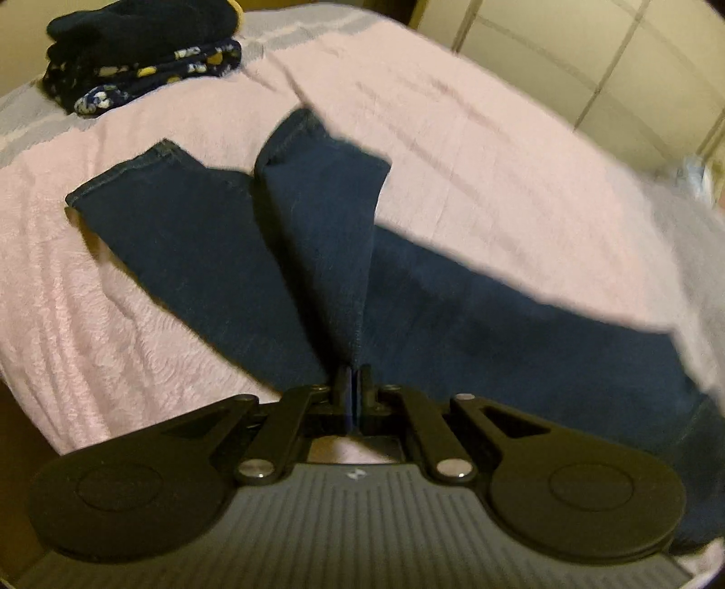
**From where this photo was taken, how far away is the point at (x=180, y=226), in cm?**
21.6

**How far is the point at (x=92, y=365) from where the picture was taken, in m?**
0.151

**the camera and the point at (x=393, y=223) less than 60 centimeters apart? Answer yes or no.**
Yes.

